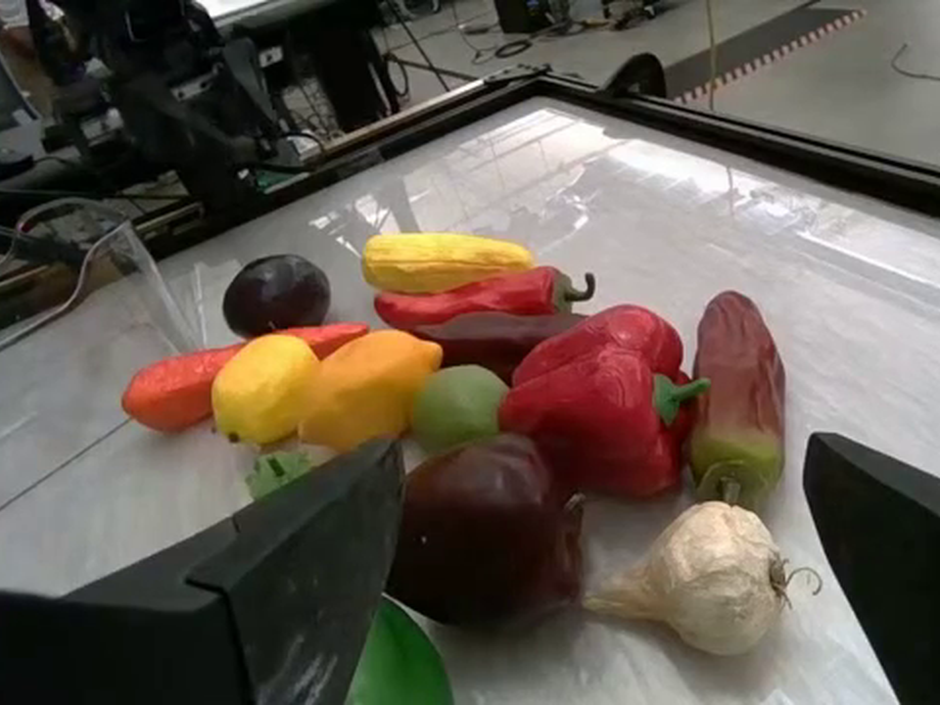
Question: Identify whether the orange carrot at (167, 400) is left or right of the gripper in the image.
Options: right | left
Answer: left

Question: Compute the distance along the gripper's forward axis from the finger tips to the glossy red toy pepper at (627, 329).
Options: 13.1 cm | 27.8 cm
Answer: 13.1 cm

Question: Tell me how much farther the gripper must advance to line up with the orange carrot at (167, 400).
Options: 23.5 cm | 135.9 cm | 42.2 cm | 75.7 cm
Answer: 23.5 cm

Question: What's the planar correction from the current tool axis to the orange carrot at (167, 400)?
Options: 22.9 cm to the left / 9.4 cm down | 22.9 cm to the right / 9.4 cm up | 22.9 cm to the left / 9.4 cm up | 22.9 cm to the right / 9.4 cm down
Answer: 22.9 cm to the left / 9.4 cm down

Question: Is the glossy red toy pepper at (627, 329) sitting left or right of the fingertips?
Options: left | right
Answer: right

